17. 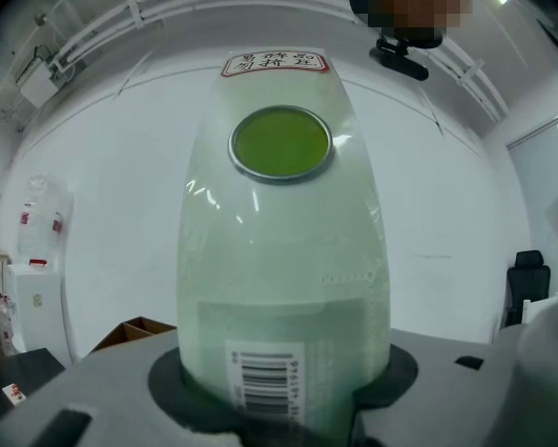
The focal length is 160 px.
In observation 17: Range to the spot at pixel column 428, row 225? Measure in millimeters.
612 mm

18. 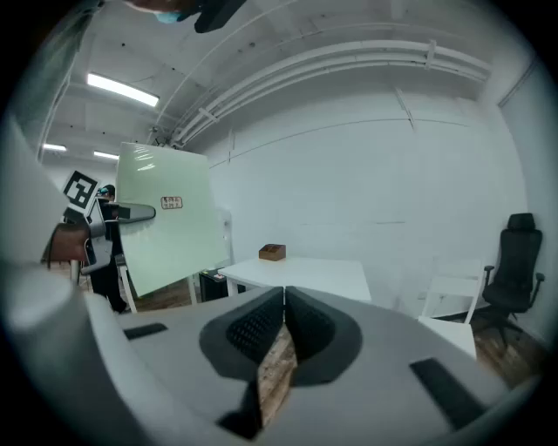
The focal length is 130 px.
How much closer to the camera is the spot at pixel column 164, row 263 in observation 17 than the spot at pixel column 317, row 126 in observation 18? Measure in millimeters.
841 mm

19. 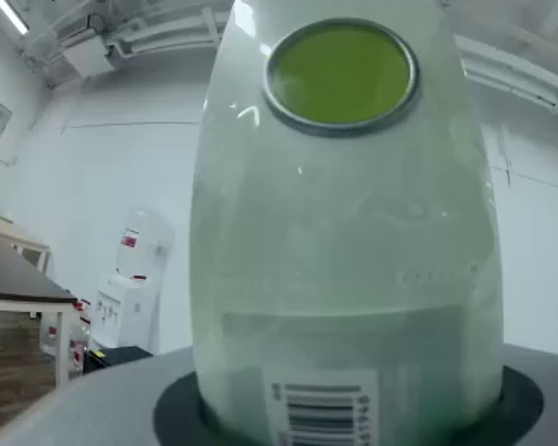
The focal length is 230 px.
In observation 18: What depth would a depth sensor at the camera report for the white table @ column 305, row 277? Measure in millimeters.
735 mm

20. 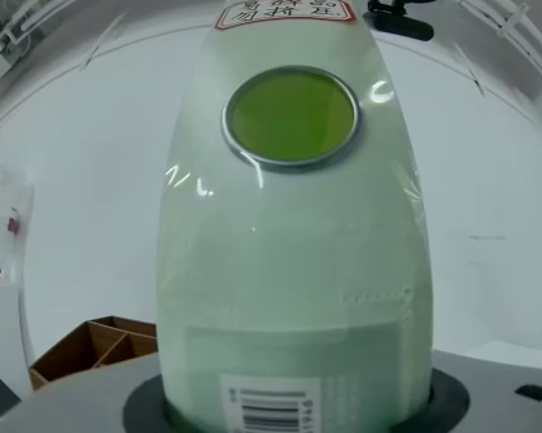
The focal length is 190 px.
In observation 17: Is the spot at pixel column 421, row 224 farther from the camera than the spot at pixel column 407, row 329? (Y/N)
Y

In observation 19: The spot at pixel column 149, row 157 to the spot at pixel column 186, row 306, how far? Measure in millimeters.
1312 mm

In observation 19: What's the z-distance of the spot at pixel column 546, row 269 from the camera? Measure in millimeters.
888 mm

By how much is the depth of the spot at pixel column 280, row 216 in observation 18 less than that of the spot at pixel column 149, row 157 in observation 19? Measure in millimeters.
467 mm

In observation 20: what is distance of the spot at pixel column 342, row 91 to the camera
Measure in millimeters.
75 mm

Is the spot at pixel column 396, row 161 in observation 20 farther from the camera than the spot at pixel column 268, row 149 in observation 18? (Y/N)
N

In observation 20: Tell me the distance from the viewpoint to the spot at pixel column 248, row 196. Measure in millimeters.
68 mm

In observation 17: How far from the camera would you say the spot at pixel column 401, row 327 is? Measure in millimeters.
485 mm

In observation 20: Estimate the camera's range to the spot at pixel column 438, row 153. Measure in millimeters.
591 mm

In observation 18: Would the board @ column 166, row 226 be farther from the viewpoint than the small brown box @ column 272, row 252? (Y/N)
N

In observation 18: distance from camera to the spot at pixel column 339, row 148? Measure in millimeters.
1222 mm

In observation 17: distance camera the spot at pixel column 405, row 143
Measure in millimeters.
727 mm

